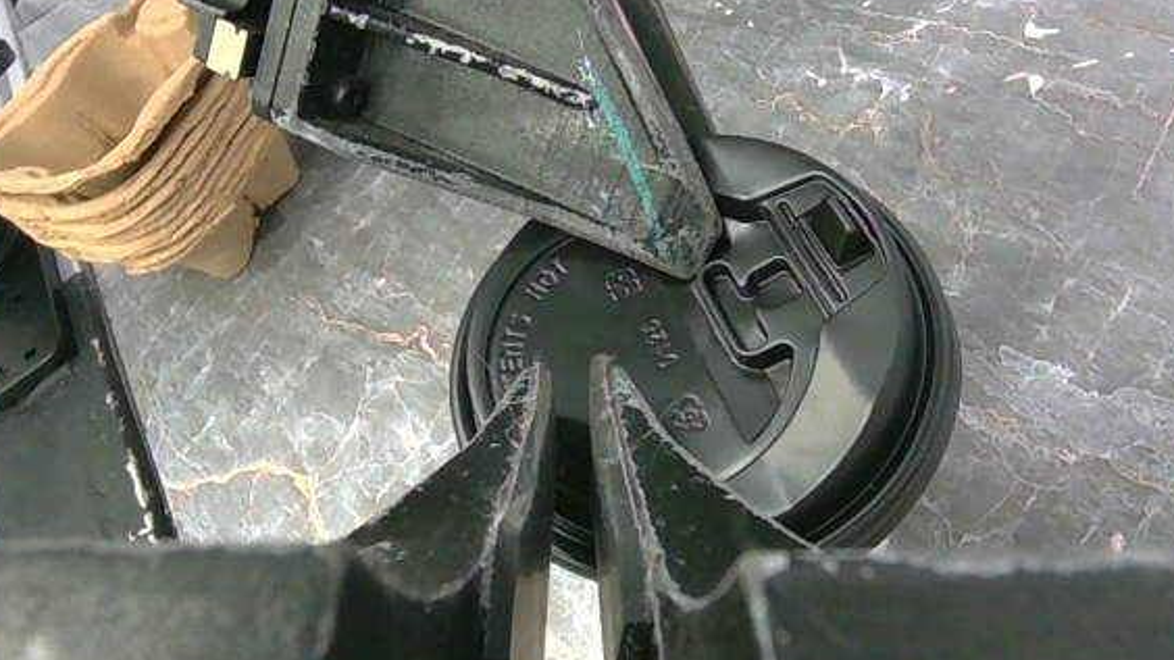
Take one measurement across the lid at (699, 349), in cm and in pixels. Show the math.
True size ≈ 8.7 cm
Edges: (455, 370), (952, 329)
Size in pixels = sqrt((952 - 455)^2 + (370 - 329)^2) = 499 px
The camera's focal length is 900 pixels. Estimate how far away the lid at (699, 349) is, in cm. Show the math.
Distance = focal length * true size / size in pixels = 900 * 8.7 / 499 = 15.7 cm
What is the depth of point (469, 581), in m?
0.065
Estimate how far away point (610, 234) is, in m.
0.166
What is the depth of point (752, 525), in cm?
8.5
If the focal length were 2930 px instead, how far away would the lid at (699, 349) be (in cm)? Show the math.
Distance = focal length * true size / size in pixels = 2930 * 8.7 / 499 = 51.1 cm
